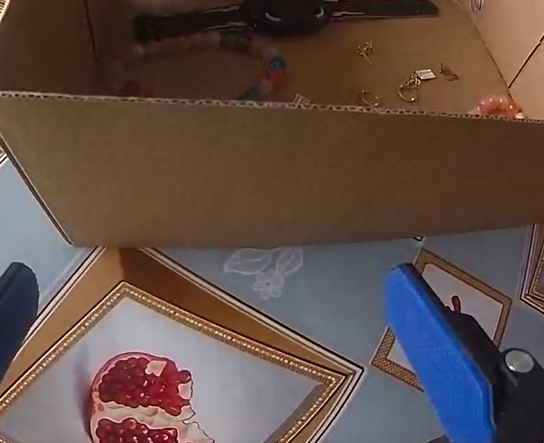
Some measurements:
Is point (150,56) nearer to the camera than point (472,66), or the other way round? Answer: Point (150,56) is closest.
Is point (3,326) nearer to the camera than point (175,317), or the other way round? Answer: Point (3,326) is closest.
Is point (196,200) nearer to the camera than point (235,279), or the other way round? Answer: Point (196,200) is closest.
